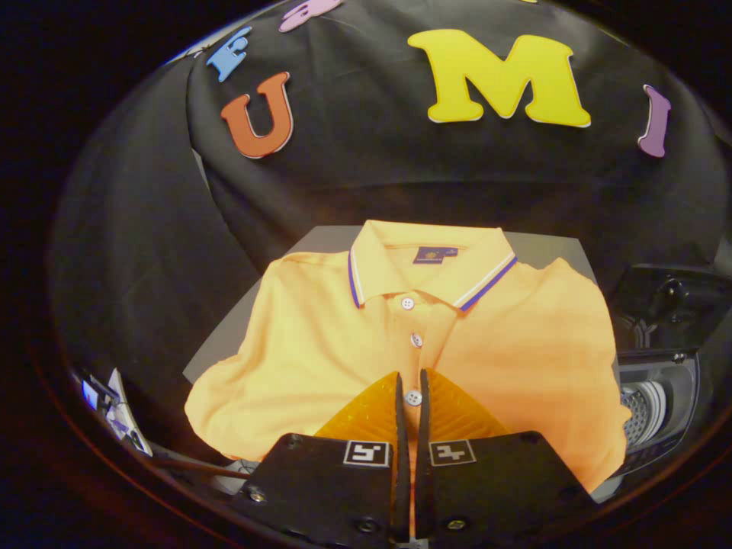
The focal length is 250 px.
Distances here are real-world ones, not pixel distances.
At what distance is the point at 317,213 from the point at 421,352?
2.101ft

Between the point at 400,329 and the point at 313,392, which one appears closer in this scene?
the point at 313,392

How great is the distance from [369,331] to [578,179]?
0.600 meters

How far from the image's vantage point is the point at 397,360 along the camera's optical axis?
6.37 inches

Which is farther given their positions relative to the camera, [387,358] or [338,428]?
[387,358]

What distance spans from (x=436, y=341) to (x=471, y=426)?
0.090 meters

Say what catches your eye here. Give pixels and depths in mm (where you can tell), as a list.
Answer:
- thin dark cable (187,465)
- perforated drum (641,412)
- washing machine (672,381)
- orange polo shirt (515,358): 133 mm
- grey table (226,343): 223 mm

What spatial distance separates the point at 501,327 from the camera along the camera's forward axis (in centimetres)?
15.7

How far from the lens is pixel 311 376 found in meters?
0.168

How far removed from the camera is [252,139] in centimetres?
57.3

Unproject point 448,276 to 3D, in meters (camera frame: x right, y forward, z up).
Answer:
(0.072, 0.207, -0.002)

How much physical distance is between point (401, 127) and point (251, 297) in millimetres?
487

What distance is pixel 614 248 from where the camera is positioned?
0.433 metres

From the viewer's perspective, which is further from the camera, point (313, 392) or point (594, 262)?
point (594, 262)

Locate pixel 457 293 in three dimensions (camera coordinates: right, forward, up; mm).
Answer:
(75, 191, -18)

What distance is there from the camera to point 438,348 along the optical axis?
162 mm

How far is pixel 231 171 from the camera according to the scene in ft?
2.229

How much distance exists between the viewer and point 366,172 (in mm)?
567
